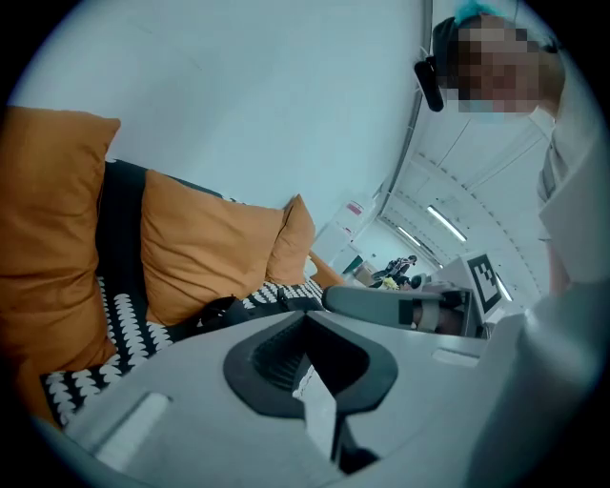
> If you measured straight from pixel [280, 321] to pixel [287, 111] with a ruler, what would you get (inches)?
26.0 in
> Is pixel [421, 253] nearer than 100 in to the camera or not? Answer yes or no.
no
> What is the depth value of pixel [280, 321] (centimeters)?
8.9 cm
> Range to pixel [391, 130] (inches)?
48.5 in
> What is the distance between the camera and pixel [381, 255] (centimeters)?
553.2 cm
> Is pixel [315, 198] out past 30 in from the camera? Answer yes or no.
yes
